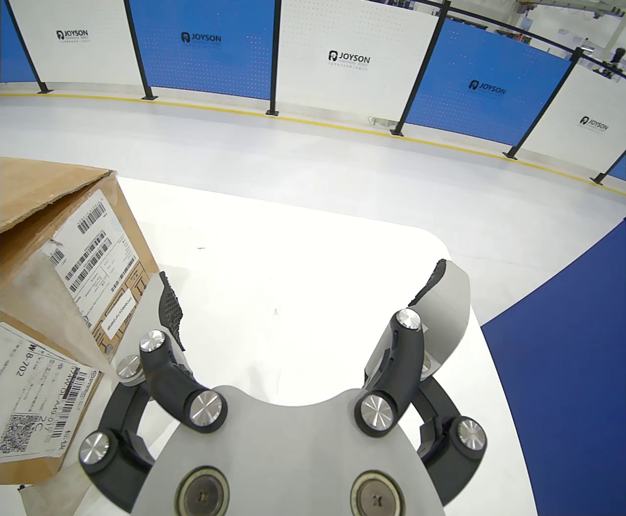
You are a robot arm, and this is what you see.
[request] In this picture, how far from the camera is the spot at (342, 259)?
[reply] Somewhere near 39.0 centimetres.
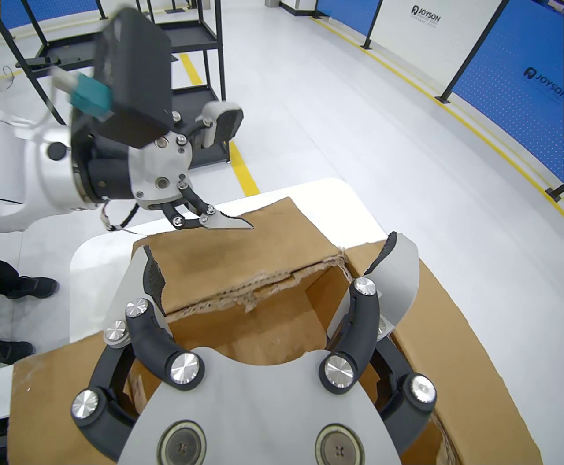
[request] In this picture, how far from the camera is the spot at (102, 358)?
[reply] Somewhere near 7.4 centimetres.
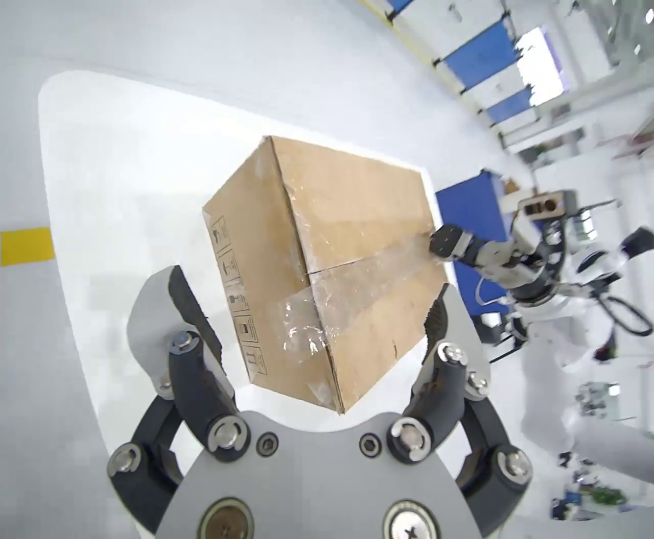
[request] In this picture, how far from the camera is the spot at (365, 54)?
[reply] Somewhere near 224.7 centimetres.
